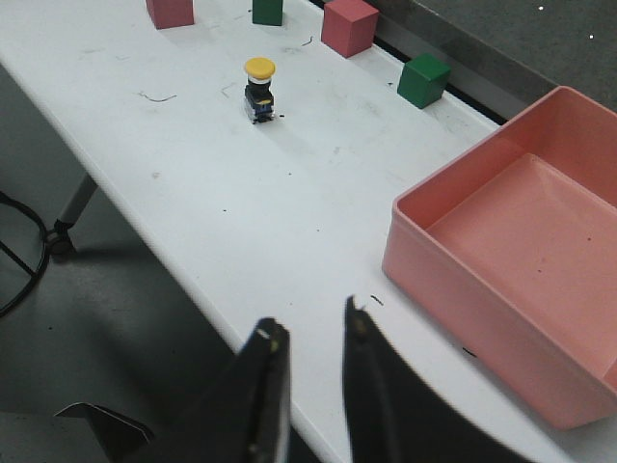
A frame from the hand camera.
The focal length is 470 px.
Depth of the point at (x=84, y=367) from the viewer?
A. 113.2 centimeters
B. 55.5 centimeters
A.
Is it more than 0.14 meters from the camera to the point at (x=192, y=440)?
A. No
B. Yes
A.
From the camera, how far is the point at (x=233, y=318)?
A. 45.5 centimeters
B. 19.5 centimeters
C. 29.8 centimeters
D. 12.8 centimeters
A.
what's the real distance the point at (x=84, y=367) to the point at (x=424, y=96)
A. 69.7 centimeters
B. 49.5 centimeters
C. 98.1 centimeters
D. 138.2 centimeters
C.
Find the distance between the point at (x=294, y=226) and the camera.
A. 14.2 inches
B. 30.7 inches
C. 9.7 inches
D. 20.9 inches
D.
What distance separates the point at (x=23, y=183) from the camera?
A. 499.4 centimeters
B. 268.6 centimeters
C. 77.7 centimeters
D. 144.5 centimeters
D.
